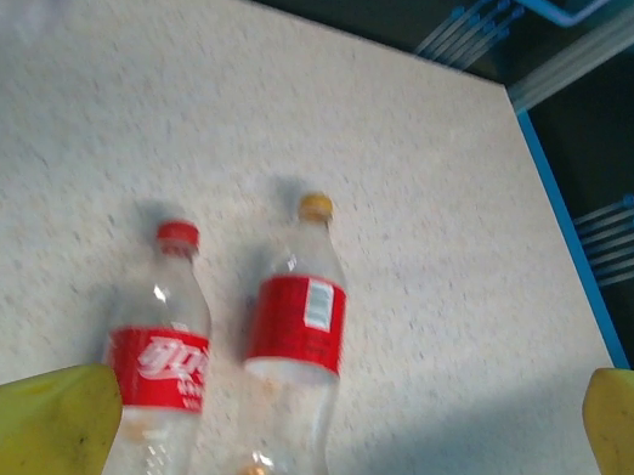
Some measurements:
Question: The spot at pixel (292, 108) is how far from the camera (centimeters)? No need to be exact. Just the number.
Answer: 50

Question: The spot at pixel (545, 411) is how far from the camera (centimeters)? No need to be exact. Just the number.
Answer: 56

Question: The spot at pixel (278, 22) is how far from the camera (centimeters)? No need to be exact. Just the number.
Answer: 54

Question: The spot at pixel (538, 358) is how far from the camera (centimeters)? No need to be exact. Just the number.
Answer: 58

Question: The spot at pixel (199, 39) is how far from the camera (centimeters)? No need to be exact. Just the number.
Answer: 46

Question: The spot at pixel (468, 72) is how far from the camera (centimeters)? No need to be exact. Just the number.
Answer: 76

